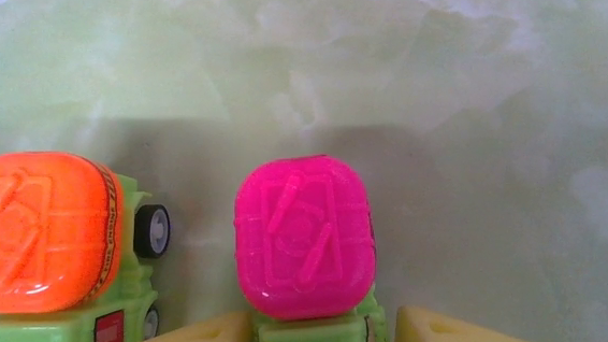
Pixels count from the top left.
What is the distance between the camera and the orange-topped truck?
2.9 inches.
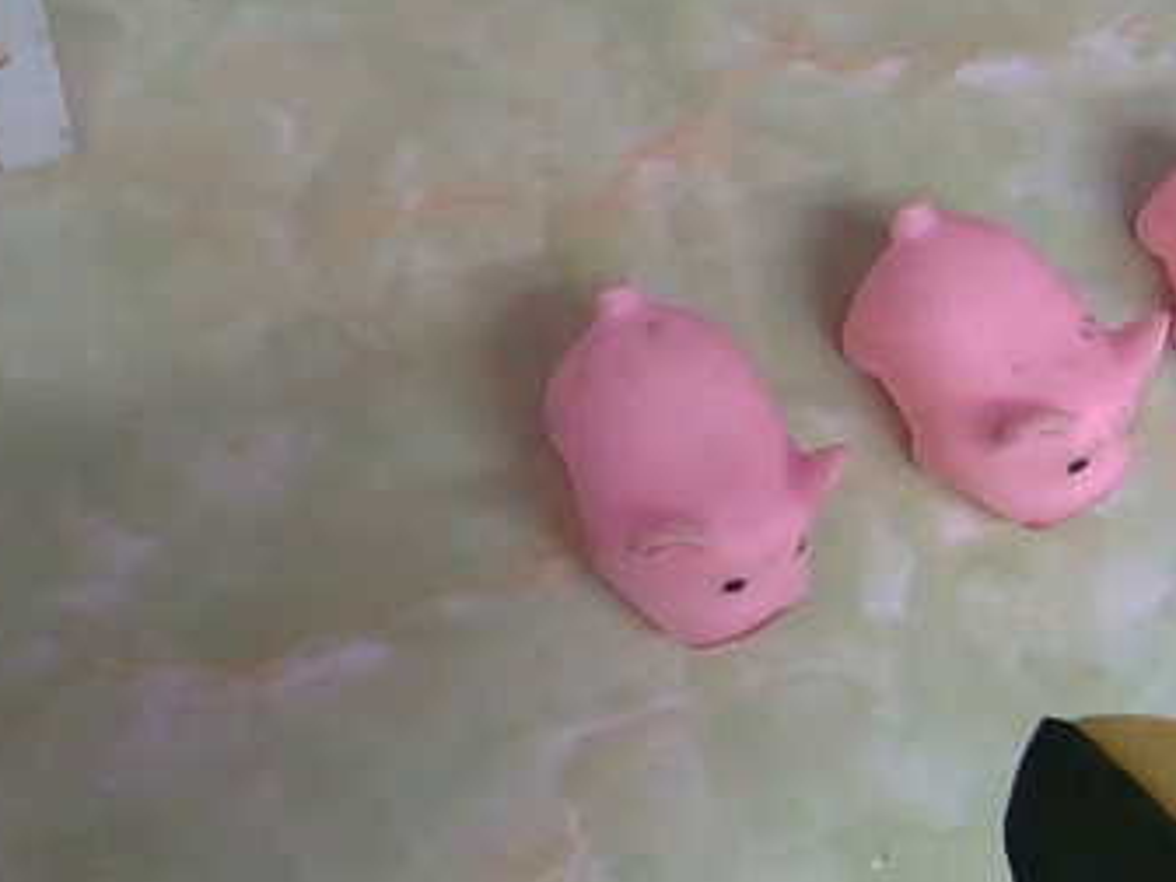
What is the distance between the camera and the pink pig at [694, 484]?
7.0 inches.
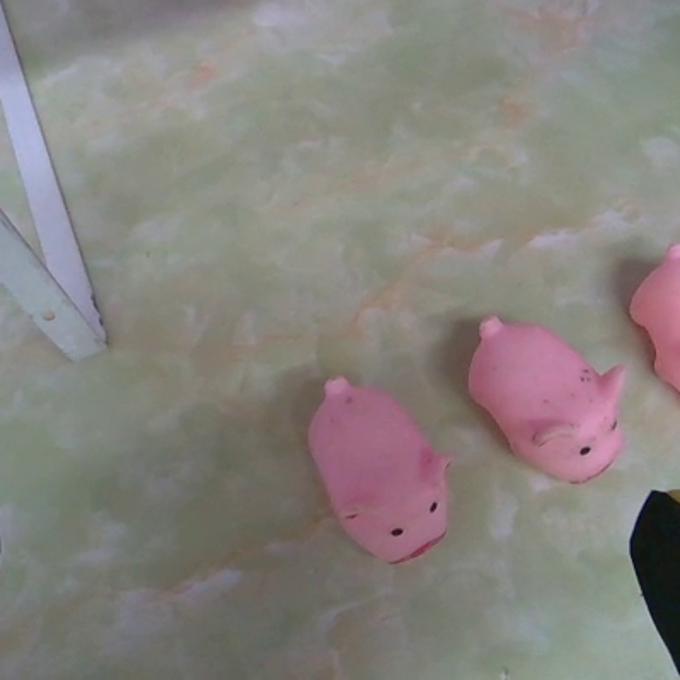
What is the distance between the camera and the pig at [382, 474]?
6.7 inches.
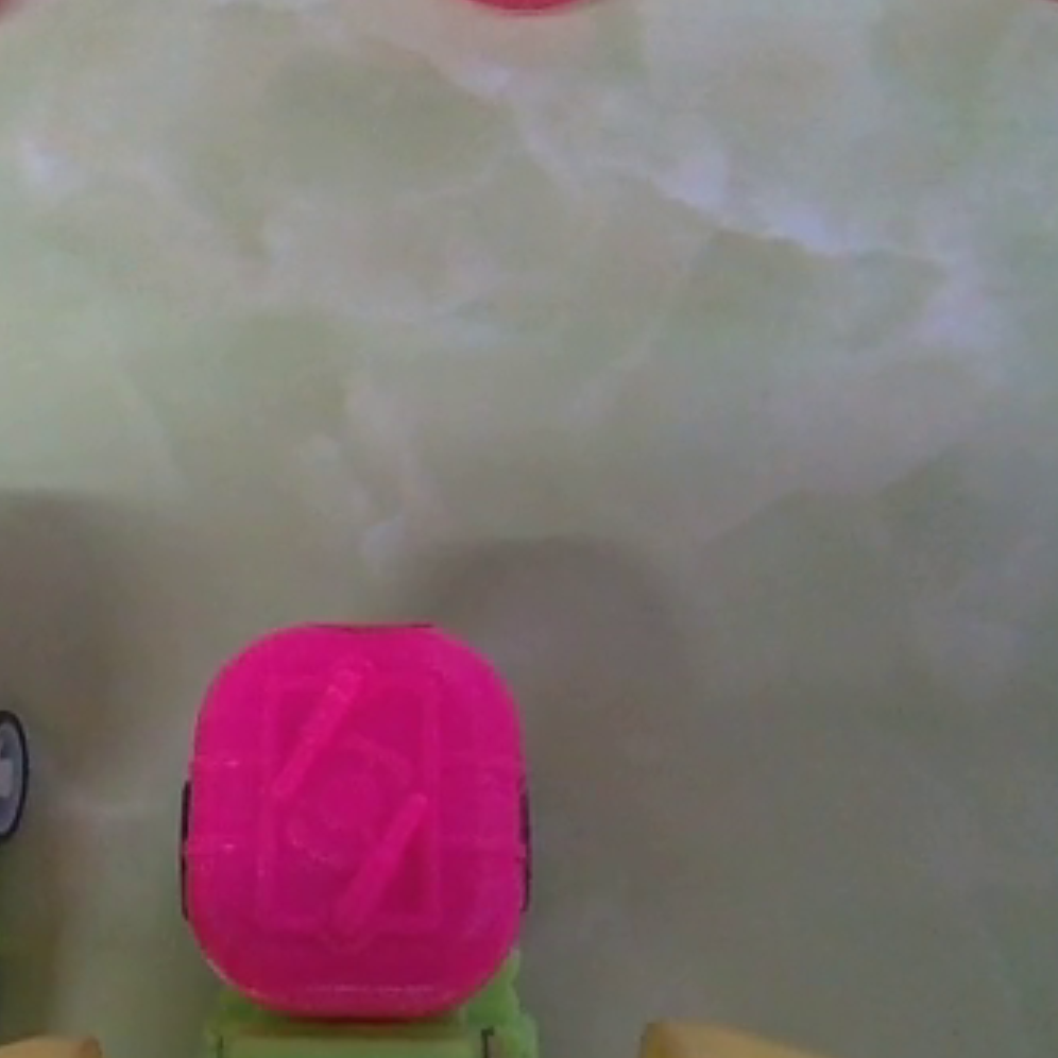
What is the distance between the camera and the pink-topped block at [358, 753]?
3.5 inches.
